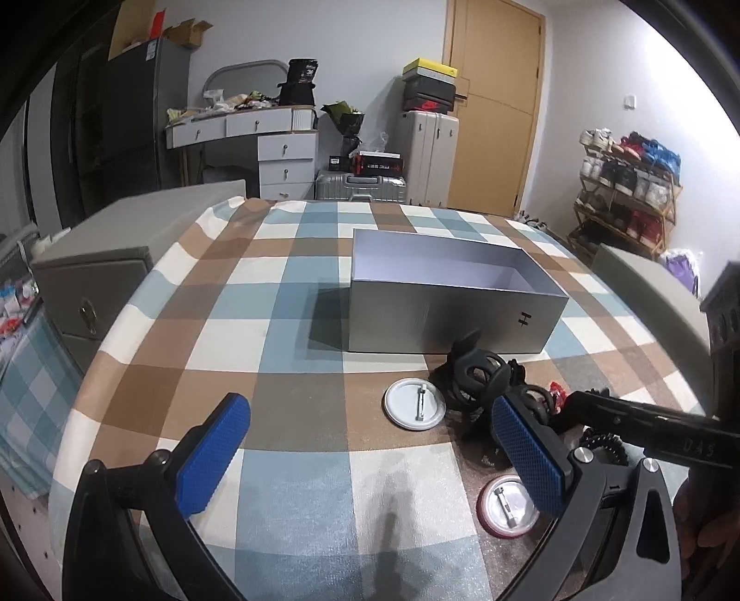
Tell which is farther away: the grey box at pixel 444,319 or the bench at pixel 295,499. The grey box.
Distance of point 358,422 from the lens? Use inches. Approximately 6.8 inches.
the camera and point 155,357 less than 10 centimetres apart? No.
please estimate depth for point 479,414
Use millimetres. Approximately 181 millimetres.
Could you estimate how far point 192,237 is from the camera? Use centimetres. Approximately 33.4 centimetres.
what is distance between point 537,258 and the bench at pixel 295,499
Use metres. Approximately 0.490 metres.
